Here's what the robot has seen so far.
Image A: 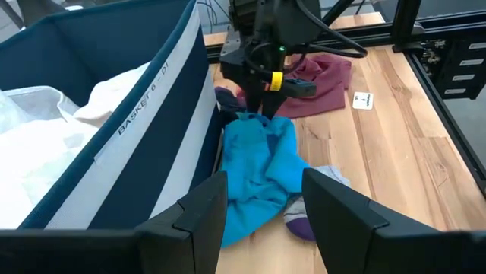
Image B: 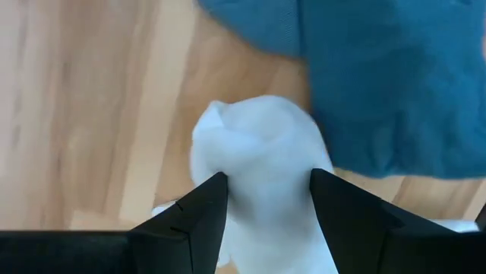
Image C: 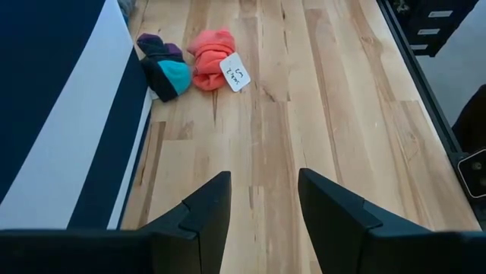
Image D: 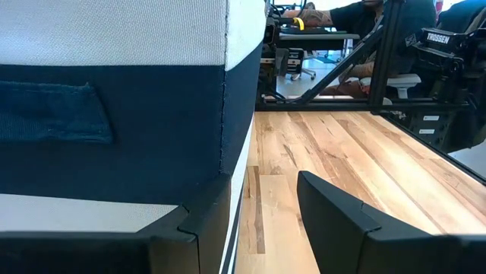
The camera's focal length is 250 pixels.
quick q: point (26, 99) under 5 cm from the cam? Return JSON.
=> {"estimate": false}
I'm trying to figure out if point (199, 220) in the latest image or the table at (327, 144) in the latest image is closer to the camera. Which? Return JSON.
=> {"estimate": "point (199, 220) in the latest image"}
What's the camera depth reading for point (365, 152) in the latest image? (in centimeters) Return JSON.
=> {"estimate_cm": 47.0}
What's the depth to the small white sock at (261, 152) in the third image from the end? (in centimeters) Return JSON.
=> {"estimate_cm": 9.8}
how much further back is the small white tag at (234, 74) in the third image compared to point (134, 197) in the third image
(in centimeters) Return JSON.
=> {"estimate_cm": 6.9}
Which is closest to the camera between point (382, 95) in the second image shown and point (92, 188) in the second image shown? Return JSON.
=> {"estimate": "point (382, 95) in the second image shown"}
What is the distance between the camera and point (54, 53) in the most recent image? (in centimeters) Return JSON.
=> {"estimate_cm": 8.8}
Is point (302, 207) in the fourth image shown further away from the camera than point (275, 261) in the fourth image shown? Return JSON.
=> {"estimate": false}
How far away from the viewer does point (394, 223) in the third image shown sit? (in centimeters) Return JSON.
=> {"estimate_cm": 6.0}
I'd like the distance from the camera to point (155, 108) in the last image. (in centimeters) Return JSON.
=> {"estimate_cm": 9.6}
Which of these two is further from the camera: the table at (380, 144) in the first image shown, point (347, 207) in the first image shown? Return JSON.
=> {"estimate": "table at (380, 144) in the first image shown"}
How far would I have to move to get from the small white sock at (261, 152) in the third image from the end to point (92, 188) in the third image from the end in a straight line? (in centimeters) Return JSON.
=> {"estimate_cm": 10.2}
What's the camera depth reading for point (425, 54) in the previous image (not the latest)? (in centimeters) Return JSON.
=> {"estimate_cm": 61.5}
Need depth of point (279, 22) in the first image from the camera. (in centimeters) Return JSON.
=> {"estimate_cm": 29.6}
